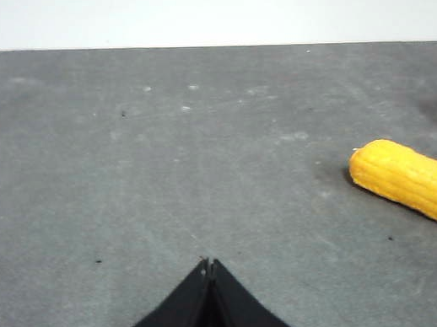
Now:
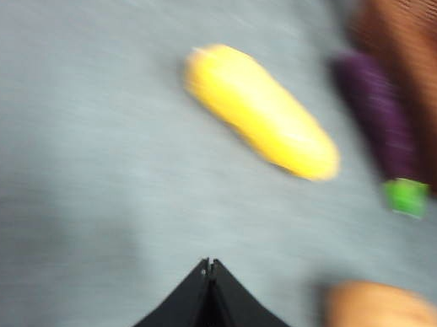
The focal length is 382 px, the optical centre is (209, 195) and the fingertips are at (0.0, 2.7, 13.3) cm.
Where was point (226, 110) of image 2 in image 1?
[390, 189]
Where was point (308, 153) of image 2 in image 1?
out of view
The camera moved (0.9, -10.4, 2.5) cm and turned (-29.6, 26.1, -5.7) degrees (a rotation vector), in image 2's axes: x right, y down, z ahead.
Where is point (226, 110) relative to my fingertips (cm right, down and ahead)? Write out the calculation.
Match in image 1: (390, 189)
Lens distortion: small
With the camera's turn undone = (390, 189) rotated by (29.6, -26.1, 5.7) degrees = (222, -9)
Shift in y = -9 - 110 = -119 px
Pixels from centre = -9 - 195 = -204 px
Depth = (focal length * move down - pixels from centre * move ahead) / shift = (382 * (-10.4) - (-204) * 2.5) / (-119) = (-3972.8 - (-510)) / (-119) = -3462.8 / (-119) = 29.1 cm
Right of the camera = (x - centre x) * depth / focal length = (226 - 209) * 29.1 / 382 = 1.3 cm
Down from the camera = (y - centre y) * depth / focal length = (110 - 195) * 29.1 / 382 = -6.5 cm
From the fingertips = (right, down, depth) - fingertips = (1.3, -6.5, 29.1) - (0.0, 2.7, 13.3) = (1.3, -9.2, 15.8) cm
Is that point where the fingertips would close? no
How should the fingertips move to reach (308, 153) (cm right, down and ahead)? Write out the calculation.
Match in image 1: out of view, so can't triangulate
Depth by eye ~ 29.3 cm
Right of the camera = (x - centre x) * depth / focal length = (308 - 209) * 29.3 / 382 = 7.6 cm
Down from the camera = (y - centre y) * depth / focal length = (153 - 195) * 29.3 / 382 = -3.2 cm
From the fingertips = (right, down, depth) - fingertips = (7.6, -3.2, 29.3) - (0.0, 2.7, 13.3) = (7.6, -5.9, 16.0) cm
Is that point where the fingertips would close? no
